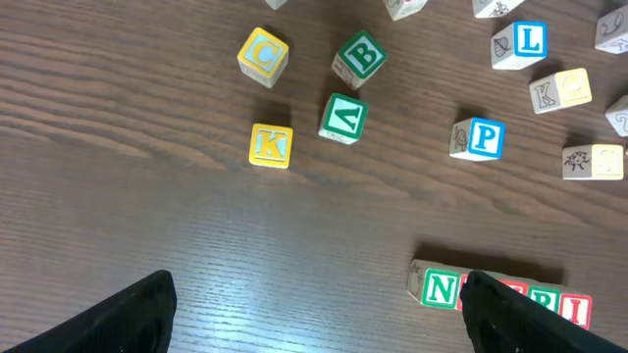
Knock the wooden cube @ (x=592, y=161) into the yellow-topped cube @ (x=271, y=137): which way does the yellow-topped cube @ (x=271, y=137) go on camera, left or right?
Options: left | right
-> left
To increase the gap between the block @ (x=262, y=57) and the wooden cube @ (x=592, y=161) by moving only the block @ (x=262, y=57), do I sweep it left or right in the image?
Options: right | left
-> left
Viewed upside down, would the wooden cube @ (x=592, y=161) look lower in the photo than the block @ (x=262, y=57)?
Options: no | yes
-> no
